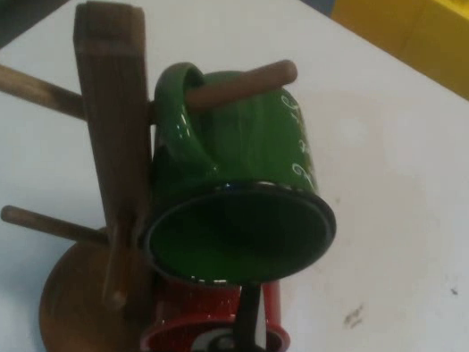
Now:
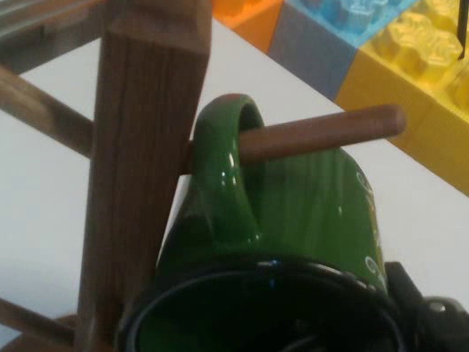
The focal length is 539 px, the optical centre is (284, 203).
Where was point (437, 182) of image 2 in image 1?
[422, 81]
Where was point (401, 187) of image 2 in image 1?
[388, 89]
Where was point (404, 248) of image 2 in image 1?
[391, 145]
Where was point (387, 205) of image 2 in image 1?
[375, 107]
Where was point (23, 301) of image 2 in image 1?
[74, 217]
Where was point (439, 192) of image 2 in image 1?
[424, 90]
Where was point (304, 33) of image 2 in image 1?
out of view
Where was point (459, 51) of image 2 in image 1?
out of view
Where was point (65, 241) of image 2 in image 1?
hidden
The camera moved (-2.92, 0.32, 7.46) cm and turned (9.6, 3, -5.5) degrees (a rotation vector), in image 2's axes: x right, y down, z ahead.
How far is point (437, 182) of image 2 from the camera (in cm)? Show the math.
In image 1: (422, 81)
Lens distortion: small
Corrected for the turn = (422, 81) rotated by (-9.6, -3, 5.5) degrees = (396, 186)
Parallax in x = 396 - 437 = -41 px
Pixels from centre = 396 - 284 = 112 px
Depth = (focal length * move right - pixels from centre * move ahead) / parallax = (539 * (-2.92) - 112 * 7.46) / (-41) = (-1573.88 - 835.52) / (-41) = -2409.4 / (-41) = 58.8 cm
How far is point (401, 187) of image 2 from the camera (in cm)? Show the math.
In image 1: (388, 89)
Lens distortion: small
Corrected for the turn = (388, 89) rotated by (-9.6, -3, 5.5) degrees = (363, 190)
Parallax in x = 363 - 401 = -38 px
Pixels from centre = 363 - 284 = 79 px
Depth = (focal length * move right - pixels from centre * move ahead) / parallax = (539 * (-2.92) - 79 * 7.46) / (-38) = (-1573.88 - 589.34) / (-38) = -2163.22 / (-38) = 56.9 cm
